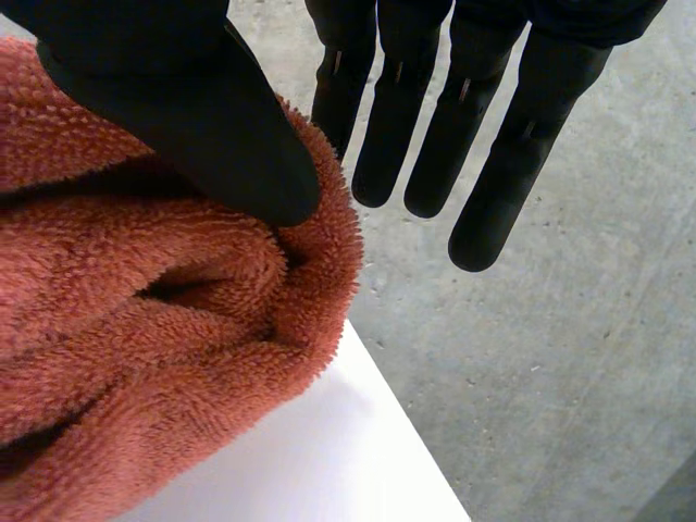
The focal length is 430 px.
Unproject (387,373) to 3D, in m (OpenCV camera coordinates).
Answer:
(0.061, 0.162, 0.597)

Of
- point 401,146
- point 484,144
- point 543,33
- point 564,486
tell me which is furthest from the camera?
point 564,486

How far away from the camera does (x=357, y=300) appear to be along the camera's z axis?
0.55m

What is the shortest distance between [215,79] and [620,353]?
32.23 inches

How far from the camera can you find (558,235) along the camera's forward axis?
0.60m

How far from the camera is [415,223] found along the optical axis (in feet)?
1.77

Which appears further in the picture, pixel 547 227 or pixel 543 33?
pixel 547 227

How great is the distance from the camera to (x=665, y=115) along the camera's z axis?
58.3 cm

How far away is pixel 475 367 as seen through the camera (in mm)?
633

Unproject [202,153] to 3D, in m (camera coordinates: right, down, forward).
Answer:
(-0.021, -0.016, 0.064)

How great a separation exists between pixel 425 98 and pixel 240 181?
0.47 m

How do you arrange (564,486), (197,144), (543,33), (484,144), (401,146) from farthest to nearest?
(564,486) → (484,144) → (401,146) → (543,33) → (197,144)

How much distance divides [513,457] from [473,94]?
0.74 meters

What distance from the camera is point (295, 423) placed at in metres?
0.17

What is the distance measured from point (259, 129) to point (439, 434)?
68.0 centimetres

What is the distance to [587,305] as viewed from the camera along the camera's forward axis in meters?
0.65

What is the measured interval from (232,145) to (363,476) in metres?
0.14

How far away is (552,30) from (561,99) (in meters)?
0.02

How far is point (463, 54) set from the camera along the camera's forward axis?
122 mm

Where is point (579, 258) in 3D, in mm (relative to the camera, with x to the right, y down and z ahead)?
(342, 1, 621)

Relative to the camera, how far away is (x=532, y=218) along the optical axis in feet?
1.90

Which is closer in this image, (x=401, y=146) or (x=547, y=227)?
(x=401, y=146)

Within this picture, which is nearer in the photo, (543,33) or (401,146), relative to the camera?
(543,33)
